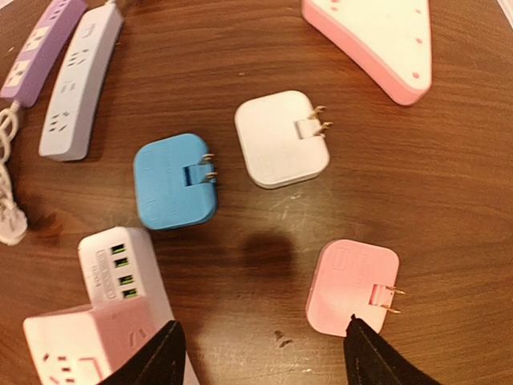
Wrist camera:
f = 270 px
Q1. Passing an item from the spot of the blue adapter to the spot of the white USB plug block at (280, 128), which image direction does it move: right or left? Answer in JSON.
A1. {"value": "right"}

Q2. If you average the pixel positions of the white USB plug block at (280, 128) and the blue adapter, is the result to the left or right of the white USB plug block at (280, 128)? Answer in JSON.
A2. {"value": "left"}

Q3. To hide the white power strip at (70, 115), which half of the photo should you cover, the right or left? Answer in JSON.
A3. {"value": "left"}

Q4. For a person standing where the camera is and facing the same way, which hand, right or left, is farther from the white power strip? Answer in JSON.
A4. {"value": "right"}

